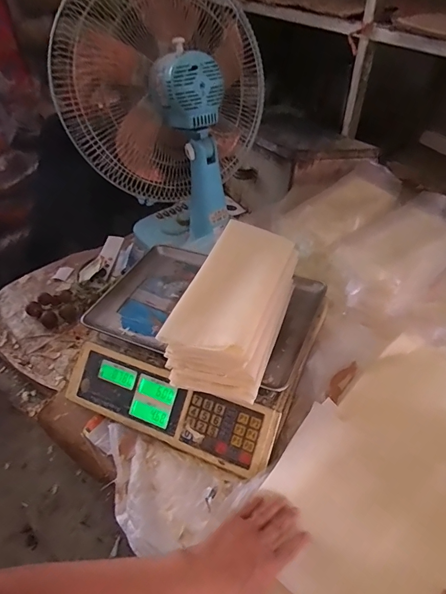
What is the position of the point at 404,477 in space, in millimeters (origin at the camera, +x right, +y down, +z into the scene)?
(236, 235, 483)

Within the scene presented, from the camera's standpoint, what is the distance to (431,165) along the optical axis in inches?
49.94

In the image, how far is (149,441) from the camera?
549mm

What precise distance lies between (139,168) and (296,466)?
24.53 inches

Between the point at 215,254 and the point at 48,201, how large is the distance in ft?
3.309

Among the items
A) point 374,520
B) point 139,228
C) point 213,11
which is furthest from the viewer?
point 139,228

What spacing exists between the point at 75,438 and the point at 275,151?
2.333ft

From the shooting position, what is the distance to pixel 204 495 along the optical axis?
47.0cm

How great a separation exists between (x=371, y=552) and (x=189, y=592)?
221 mm

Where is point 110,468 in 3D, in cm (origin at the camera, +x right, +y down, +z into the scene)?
(-16.7, 25.6, 56.3)

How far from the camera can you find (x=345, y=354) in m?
0.636

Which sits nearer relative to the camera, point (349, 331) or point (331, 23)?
point (349, 331)

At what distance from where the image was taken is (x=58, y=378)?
0.687m

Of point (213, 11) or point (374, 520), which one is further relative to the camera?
point (213, 11)

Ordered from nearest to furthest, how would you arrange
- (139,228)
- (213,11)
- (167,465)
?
(167,465) → (213,11) → (139,228)

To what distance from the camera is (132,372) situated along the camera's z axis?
1.886 ft

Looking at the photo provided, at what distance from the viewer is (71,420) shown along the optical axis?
620 mm

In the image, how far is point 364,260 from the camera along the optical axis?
26.80 inches

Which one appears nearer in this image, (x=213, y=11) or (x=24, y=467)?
(x=213, y=11)

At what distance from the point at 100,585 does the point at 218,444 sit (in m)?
0.209

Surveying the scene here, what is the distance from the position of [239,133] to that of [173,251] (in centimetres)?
32.4

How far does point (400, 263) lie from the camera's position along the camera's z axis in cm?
67.8

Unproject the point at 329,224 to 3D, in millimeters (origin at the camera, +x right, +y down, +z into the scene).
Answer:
(208, -141, 754)
